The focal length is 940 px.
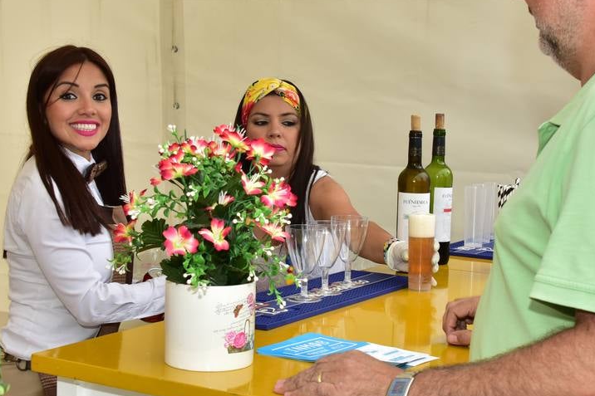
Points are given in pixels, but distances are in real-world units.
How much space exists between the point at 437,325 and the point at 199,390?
682mm

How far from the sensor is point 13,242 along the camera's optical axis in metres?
2.58

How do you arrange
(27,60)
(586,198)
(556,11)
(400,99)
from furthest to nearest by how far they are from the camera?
(27,60), (400,99), (556,11), (586,198)

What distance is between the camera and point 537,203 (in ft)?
3.88

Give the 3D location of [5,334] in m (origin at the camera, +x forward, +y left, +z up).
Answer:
(2.57, 0.79, -0.37)

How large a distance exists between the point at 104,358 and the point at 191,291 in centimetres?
26

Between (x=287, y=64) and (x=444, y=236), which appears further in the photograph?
(x=287, y=64)

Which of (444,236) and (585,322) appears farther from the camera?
(444,236)

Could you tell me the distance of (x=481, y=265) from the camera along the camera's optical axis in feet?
9.67

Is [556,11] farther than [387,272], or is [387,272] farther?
[387,272]

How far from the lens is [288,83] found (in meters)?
3.32

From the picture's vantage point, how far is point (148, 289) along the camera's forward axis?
2.50 metres

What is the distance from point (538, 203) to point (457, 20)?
2.74 meters

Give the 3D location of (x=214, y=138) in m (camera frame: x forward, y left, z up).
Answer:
(1.68, 0.15, 0.11)

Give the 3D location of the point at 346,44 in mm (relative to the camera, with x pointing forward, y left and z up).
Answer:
(4028, -210, 664)

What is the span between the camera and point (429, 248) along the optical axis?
247 cm

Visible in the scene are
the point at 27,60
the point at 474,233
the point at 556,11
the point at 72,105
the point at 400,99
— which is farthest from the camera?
the point at 27,60

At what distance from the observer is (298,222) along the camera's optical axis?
11.2 ft

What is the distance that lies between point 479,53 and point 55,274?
2.05 m

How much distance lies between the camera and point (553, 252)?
1096 millimetres

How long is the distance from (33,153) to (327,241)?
979mm

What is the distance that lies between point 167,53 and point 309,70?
75 centimetres

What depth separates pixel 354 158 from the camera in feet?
13.4
